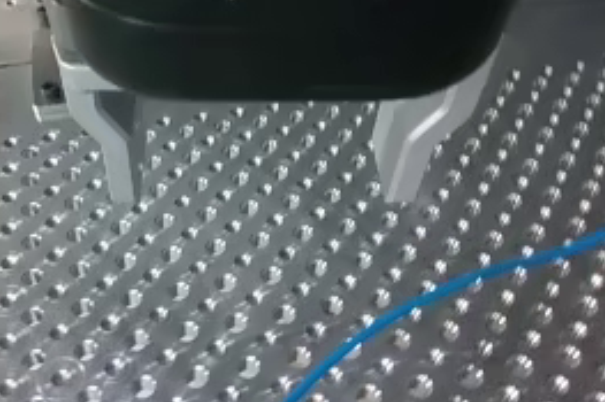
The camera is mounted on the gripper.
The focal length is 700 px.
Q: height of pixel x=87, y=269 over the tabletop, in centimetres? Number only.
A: 0.0
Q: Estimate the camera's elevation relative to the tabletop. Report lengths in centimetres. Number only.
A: 24.2
